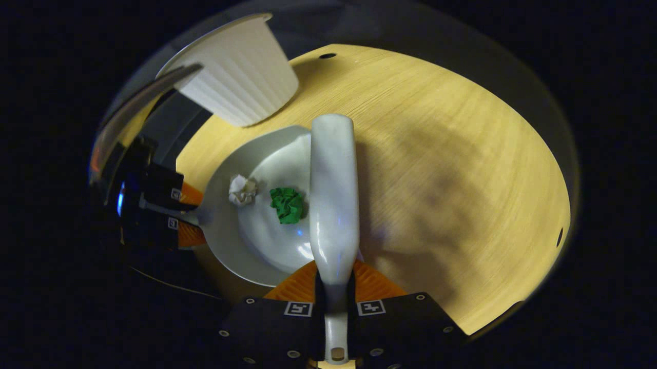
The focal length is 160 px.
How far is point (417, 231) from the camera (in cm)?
15.4
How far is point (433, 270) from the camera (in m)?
0.13
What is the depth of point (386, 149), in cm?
19.1
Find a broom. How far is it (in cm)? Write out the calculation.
Location: (333, 200)
Endpoints: (310, 240), (359, 238)
Span in pixels = sqrt((359 - 310)^2 + (240 - 238)^2) = 49 px
Actual span ≈ 3.7 cm
Distance = focal length * actual span / span in pixels = 160 * 3.7 / 49 = 12.1 cm
